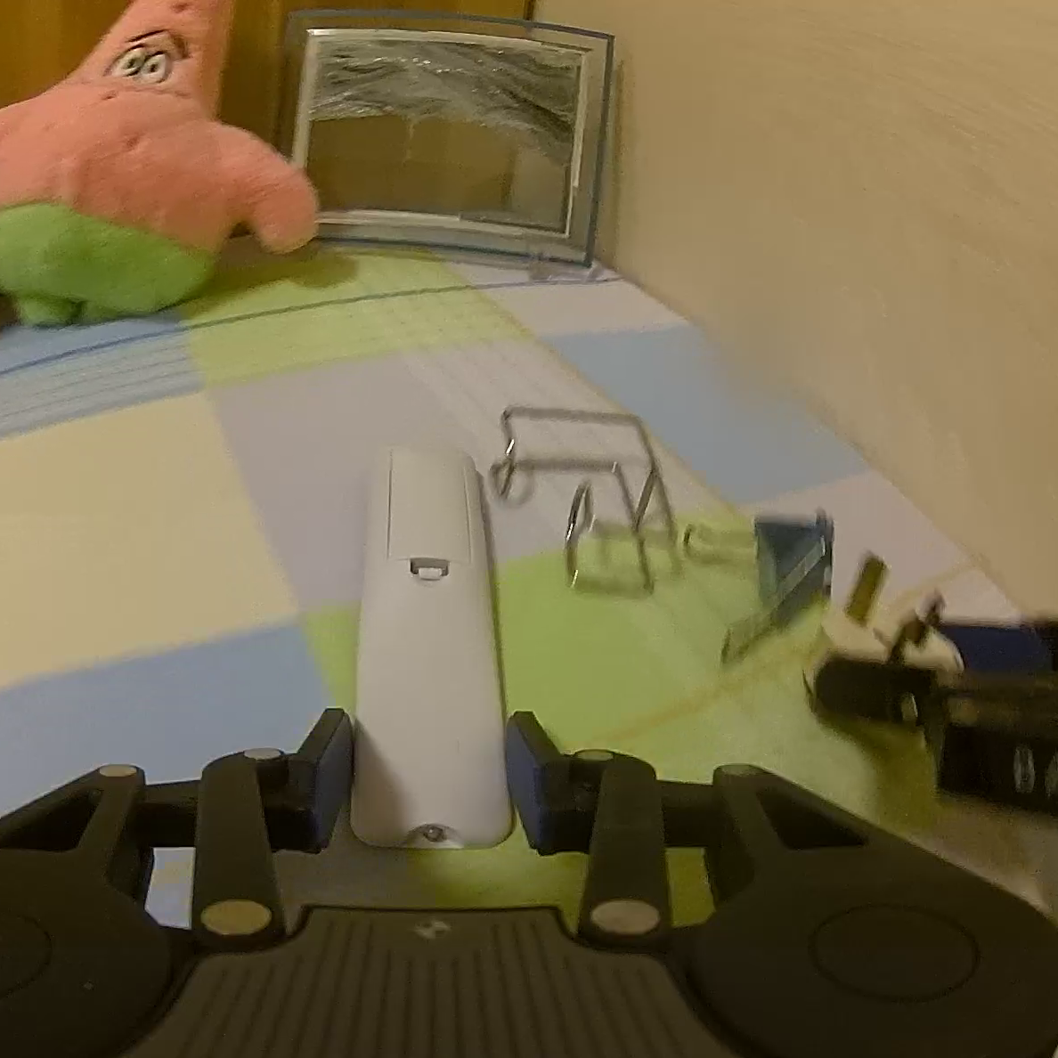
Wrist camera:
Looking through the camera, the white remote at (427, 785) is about 14 centimetres away.
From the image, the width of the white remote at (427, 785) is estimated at 3 centimetres.
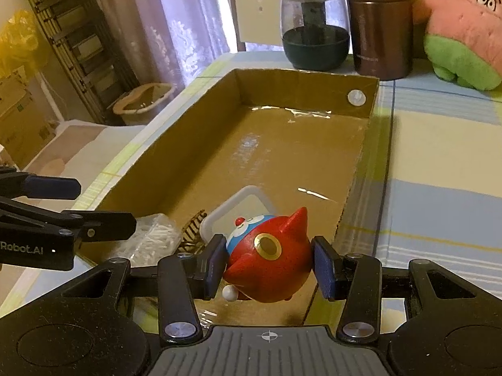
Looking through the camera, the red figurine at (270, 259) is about 12 centimetres away.
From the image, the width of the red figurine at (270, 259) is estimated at 3 centimetres.
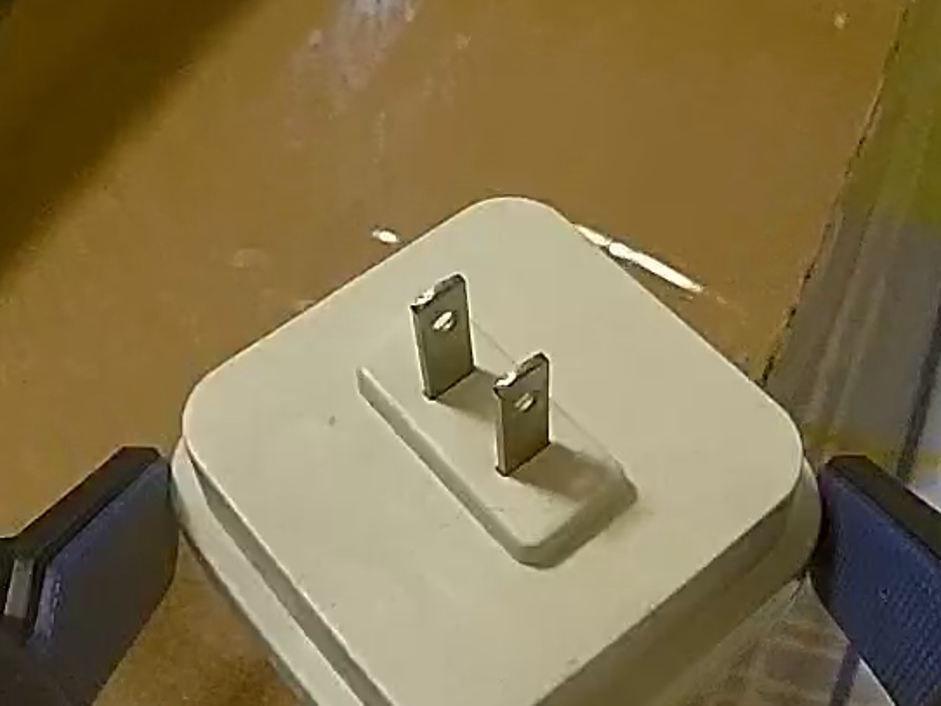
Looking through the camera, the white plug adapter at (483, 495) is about 12 centimetres away.
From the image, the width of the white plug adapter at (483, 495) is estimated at 5 centimetres.
